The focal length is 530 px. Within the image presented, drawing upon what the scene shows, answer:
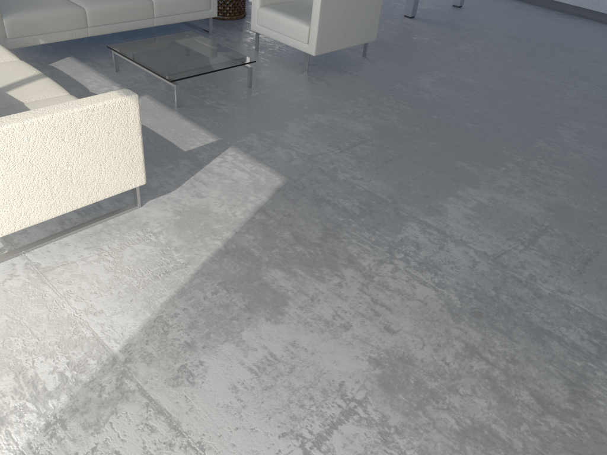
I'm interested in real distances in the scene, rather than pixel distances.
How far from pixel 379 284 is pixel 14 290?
57.2 inches

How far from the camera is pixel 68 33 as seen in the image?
150 inches

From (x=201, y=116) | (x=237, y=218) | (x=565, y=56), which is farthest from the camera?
(x=565, y=56)

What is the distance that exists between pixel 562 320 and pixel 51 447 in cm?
194

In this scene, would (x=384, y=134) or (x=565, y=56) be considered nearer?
(x=384, y=134)

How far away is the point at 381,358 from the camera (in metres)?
1.93

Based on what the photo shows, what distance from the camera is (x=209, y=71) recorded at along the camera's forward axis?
11.6 feet

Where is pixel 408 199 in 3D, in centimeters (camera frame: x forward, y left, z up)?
(283, -56, 15)

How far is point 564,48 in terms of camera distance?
18.3 feet

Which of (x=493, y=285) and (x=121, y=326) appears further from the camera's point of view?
(x=493, y=285)

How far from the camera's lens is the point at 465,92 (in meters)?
4.22

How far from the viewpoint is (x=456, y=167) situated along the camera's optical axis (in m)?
3.18

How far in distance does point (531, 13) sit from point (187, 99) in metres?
5.25

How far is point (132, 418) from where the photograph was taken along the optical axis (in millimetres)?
1637

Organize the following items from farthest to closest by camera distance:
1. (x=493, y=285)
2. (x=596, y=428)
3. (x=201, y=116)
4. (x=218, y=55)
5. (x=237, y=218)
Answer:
1. (x=218, y=55)
2. (x=201, y=116)
3. (x=237, y=218)
4. (x=493, y=285)
5. (x=596, y=428)

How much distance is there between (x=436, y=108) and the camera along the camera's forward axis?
12.8ft

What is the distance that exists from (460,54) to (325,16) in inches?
68.2

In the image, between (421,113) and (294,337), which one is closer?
(294,337)

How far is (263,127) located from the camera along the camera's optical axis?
3.35 meters

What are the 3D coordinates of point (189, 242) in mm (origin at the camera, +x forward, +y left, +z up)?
(2356, 511, -68)

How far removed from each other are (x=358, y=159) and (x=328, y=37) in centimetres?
144

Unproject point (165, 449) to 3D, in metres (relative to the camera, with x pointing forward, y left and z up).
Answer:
(1.57, 0.41, -0.66)

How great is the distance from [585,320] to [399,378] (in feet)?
3.02
